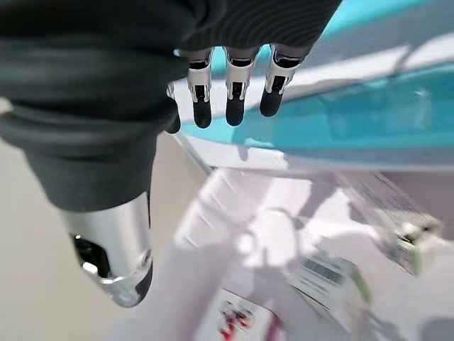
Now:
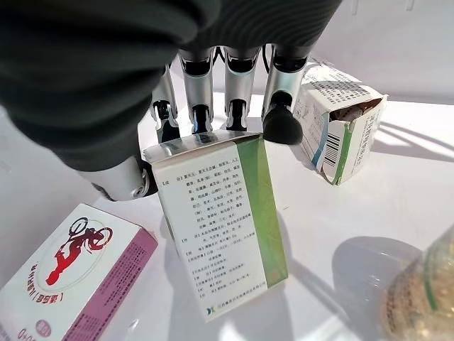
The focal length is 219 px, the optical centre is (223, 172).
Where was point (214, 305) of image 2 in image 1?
out of view
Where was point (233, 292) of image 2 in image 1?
out of view
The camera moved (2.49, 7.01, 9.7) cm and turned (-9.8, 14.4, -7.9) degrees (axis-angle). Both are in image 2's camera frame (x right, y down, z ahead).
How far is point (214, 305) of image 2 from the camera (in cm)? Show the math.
Match in image 1: out of view, so can't triangulate
Estimated depth ≈ 8.8 cm
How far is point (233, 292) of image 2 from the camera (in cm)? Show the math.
Match in image 1: out of view, so can't triangulate
Estimated depth ≈ 9.0 cm
